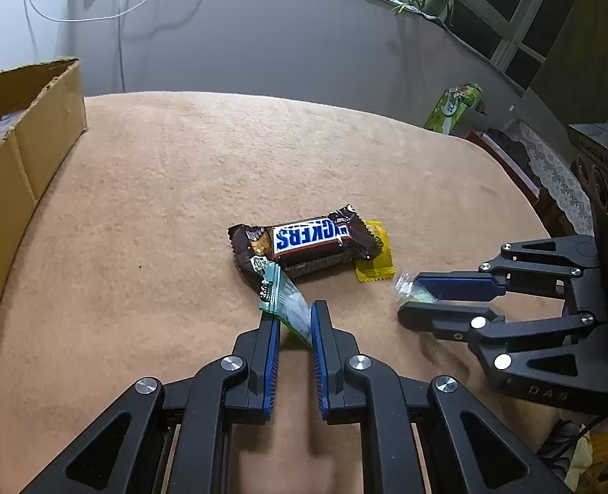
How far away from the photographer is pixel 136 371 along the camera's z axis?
96mm

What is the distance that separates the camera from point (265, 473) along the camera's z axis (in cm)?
8.8

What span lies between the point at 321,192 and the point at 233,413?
16.3 cm

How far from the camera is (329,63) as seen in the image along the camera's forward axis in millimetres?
622

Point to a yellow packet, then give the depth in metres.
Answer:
(375, 256), 0.162 metres

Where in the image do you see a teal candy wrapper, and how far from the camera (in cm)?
(285, 299), 11.7 cm

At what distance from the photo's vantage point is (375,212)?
20.8cm

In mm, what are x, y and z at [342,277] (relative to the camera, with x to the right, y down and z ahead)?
(22, 18, 162)

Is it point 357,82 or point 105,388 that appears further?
point 357,82

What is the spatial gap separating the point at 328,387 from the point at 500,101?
1290 millimetres

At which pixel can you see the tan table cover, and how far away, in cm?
[155,208], 14.9 cm

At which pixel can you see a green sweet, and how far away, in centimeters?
[410, 290], 16.1 centimeters

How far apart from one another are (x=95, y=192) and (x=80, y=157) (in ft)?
0.146

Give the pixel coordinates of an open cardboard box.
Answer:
(5, 190)

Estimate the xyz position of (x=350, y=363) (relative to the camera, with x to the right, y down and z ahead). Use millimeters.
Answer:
(14, 35, 78)

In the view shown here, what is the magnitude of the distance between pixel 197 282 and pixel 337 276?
3.08 inches

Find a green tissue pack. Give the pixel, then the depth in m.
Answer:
(456, 105), 0.749 m

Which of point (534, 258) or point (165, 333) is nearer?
point (165, 333)

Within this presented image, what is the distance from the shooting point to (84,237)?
12.1cm

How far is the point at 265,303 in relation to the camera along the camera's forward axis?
11.0cm

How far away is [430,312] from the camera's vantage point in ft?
0.447

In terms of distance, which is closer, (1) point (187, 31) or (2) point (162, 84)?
(1) point (187, 31)

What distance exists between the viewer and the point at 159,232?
0.141 m
